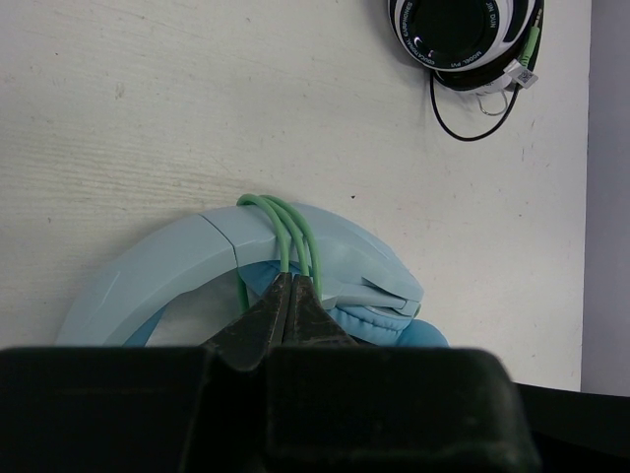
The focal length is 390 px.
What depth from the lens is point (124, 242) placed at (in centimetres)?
20.0

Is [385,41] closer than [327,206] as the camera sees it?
No

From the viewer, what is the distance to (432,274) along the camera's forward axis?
34.8 cm

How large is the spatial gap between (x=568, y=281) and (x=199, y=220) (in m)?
0.54

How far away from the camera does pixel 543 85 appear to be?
18.24 inches

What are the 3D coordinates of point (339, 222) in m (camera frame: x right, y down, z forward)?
(0.015, -0.009, 0.189)

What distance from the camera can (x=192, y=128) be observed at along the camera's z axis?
21.8cm

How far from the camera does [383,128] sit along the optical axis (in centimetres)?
30.6

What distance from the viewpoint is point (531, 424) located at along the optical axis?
113mm

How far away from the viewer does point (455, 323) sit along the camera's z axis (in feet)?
1.22

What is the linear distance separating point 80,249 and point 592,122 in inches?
27.94

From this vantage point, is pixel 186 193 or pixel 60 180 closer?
pixel 60 180

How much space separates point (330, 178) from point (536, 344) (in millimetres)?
375

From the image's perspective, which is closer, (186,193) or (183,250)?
(183,250)

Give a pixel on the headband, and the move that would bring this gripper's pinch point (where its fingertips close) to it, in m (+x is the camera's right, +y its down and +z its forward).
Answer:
(167,271), offset (-0.045, -0.006, -0.012)

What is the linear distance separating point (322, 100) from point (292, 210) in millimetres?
132

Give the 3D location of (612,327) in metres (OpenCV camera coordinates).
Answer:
(0.460, 0.132, 0.577)

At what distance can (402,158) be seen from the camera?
1.050 feet
